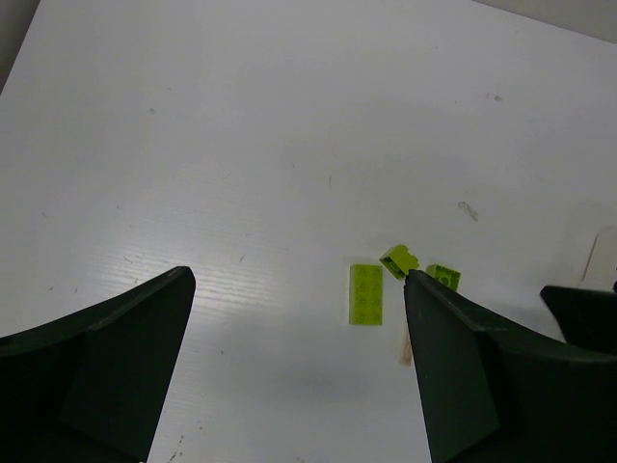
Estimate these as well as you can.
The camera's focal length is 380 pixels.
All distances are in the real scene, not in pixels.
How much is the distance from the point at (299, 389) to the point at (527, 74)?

Around 0.508 m, point to point.

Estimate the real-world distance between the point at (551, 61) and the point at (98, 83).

Just about 0.594 m.

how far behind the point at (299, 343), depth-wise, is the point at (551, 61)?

Estimated 0.131 m.

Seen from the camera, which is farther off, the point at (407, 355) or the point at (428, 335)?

the point at (407, 355)

